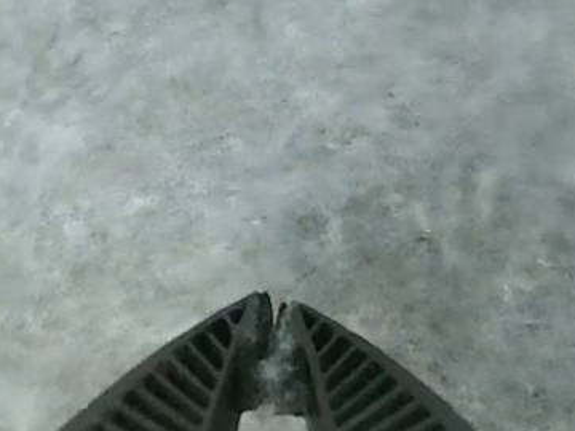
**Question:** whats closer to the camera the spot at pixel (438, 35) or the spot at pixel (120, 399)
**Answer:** The spot at pixel (120, 399).

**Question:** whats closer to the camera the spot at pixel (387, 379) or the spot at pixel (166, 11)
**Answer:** The spot at pixel (387, 379).

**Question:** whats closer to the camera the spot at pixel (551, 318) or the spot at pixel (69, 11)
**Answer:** The spot at pixel (551, 318).

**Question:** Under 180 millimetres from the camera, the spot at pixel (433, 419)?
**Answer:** Yep.

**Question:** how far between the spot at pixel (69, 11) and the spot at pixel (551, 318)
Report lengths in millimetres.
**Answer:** 134 millimetres.

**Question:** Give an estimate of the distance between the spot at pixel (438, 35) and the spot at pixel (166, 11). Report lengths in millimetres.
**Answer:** 65 millimetres.

